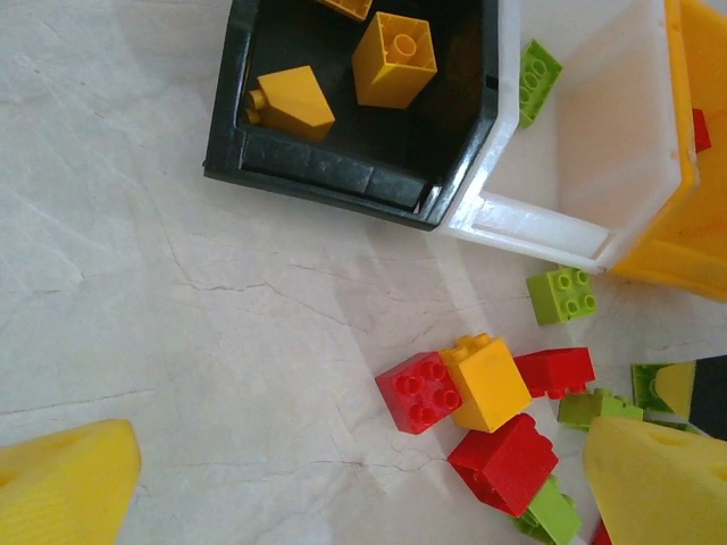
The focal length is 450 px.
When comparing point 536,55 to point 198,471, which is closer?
point 198,471

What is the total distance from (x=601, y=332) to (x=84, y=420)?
1.006 ft

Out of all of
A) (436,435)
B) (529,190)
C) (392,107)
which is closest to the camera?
(436,435)

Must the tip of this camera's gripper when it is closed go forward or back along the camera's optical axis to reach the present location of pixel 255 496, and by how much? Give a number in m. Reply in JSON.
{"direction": "forward", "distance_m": 0.112}

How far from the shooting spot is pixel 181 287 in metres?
0.213

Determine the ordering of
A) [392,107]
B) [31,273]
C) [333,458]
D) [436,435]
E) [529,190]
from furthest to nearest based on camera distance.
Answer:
[529,190] → [392,107] → [436,435] → [333,458] → [31,273]

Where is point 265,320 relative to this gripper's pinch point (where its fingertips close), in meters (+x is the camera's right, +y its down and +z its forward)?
(-0.047, -0.012, 0.131)

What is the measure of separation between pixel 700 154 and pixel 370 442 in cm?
33.9

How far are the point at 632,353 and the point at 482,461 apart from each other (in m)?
0.162

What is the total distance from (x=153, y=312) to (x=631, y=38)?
1.061 feet

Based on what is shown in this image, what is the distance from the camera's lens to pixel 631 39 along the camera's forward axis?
27.8 centimetres

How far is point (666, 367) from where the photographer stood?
27.6cm

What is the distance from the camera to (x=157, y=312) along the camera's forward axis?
0.678 feet

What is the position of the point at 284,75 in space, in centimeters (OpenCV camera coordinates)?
(-3.5, -9.7, 21.7)

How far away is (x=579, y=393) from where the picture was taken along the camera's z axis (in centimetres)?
26.6

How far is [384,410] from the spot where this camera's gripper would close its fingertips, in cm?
14.9

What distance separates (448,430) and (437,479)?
26 millimetres

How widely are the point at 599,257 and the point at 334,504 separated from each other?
204mm

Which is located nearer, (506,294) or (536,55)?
(506,294)

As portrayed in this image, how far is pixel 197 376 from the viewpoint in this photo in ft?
0.679

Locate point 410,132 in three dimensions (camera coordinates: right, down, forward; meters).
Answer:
(0.032, -0.085, 0.267)

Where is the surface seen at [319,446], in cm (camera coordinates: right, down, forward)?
(-1.8, 8.6, 22.0)

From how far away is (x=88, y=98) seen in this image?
21.5cm

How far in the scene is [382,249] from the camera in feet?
0.840

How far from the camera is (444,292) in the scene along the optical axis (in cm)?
26.5

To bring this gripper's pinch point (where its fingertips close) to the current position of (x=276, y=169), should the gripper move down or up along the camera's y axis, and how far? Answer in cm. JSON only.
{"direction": "up", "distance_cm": 8.3}
